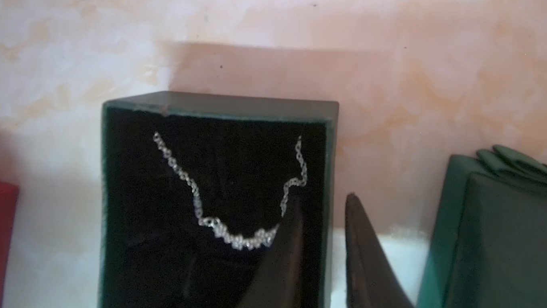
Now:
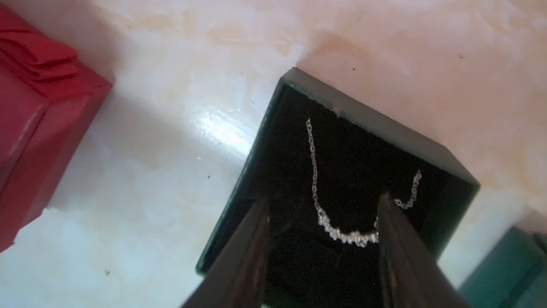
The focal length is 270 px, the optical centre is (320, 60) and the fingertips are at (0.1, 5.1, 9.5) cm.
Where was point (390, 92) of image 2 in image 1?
[263, 72]
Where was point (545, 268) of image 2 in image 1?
[482, 186]
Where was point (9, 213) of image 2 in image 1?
out of view
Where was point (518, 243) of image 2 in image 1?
[456, 172]
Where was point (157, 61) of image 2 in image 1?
[50, 145]
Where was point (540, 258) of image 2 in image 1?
[470, 178]
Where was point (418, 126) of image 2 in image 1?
[304, 93]
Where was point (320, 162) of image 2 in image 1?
[193, 173]
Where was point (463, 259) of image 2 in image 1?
[417, 217]
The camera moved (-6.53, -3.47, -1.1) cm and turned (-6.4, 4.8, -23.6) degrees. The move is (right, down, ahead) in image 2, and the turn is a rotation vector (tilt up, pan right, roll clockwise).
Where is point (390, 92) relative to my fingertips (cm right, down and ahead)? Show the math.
Match in image 1: (263, 72)
Lens distortion: small
Corrected for the turn = (263, 72) rotated by (6.4, -4.8, 23.6) degrees = (245, 13)
Parallax in x = 245 - 390 = -145 px
Pixels from centre = 245 - 320 = -75 px
Depth = (focal length * move right - pixels from centre * move ahead) / parallax = (270 * (-6.53) - (-75) * (-1.1)) / (-145) = (-1763.1 - 82.5) / (-145) = -1845.6 / (-145) = 12.7 cm
Right of the camera = (x - centre x) * depth / focal length = (390 - 320) * 12.7 / 270 = 3.3 cm
Down from the camera = (y - centre y) * depth / focal length = (92 - 60) * 12.7 / 270 = 1.5 cm
From the fingertips = (right, down, depth) - fingertips = (3.3, 1.5, 12.7) - (0.1, 5.1, 9.5) = (3.2, -3.6, 3.2) cm
Is that point where the fingertips would close? no
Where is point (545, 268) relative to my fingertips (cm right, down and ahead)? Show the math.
Match in image 1: (482, 186)
Lens distortion: small
Corrected for the turn = (482, 186) rotated by (6.4, -4.8, 23.6) degrees = (394, 192)
Parallax in x = 394 - 545 = -151 px
Pixels from centre = 394 - 320 = 74 px
Depth = (focal length * move right - pixels from centre * move ahead) / parallax = (270 * (-6.53) - 74 * (-1.1)) / (-151) = (-1763.1 - (-81.4)) / (-151) = -1681.7 / (-151) = 11.1 cm
Right of the camera ≈ 9.3 cm
Down from the camera ≈ 8.0 cm
From the fingertips = (right, down, depth) - fingertips = (9.3, 8.0, 11.1) - (0.1, 5.1, 9.5) = (9.2, 2.9, 1.6) cm
Is that point where the fingertips would close? no
